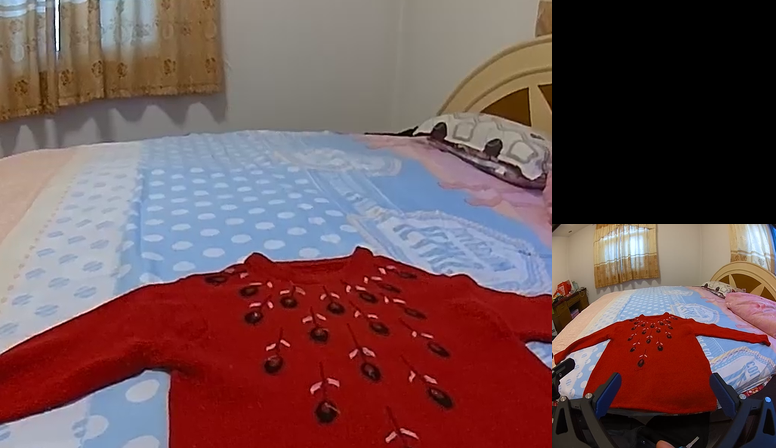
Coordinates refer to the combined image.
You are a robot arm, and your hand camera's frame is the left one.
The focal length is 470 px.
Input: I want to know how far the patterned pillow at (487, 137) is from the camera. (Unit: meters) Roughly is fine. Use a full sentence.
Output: The distance between the lens and the patterned pillow at (487, 137) is 1.32m.
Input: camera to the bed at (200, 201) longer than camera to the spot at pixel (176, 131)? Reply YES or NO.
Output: NO.
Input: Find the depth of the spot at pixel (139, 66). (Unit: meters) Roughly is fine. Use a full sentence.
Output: In camera coordinates, the spot at pixel (139, 66) has a depth of 2.14m.
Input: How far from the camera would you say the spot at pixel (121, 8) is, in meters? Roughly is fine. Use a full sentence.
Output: The spot at pixel (121, 8) lies at roughly 2.02m from the camera.
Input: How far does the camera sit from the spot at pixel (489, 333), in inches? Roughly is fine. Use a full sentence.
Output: From where the picture was taken, the spot at pixel (489, 333) is about 17in away.
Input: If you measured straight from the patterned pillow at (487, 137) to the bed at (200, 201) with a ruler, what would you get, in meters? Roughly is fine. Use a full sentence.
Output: The Euclidean distance from the patterned pillow at (487, 137) to the bed at (200, 201) measures 0.94m.
